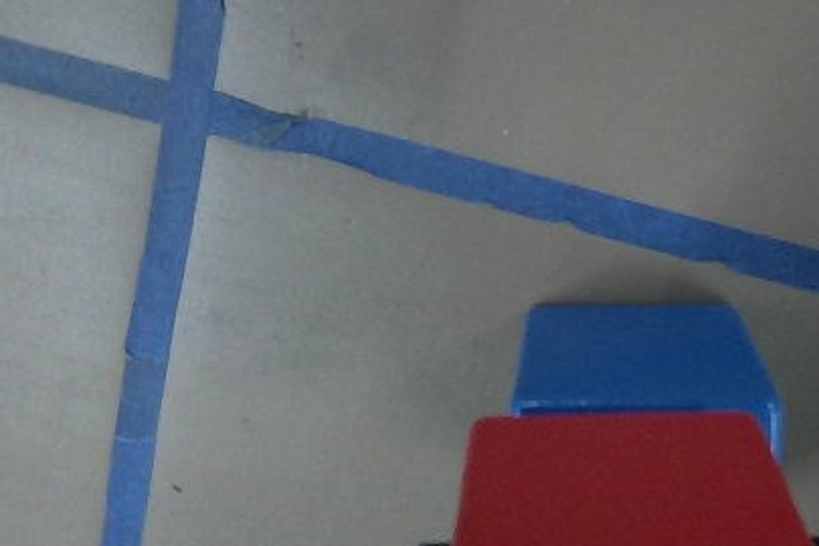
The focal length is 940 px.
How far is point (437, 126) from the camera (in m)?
0.21
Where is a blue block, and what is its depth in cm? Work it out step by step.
Pixel: (678, 354)
Edge pixels: (525, 344), (771, 383)
Size in the image = sqrt((771 - 525)**2 + (383 - 344)**2) = 249 px
Actual size ~ 5.1 cm
Depth = focal length * actual size / size in the image = 940 * 5.1 / 249 = 19.3 cm
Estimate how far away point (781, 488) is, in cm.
14.0
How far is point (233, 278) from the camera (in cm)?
21.8
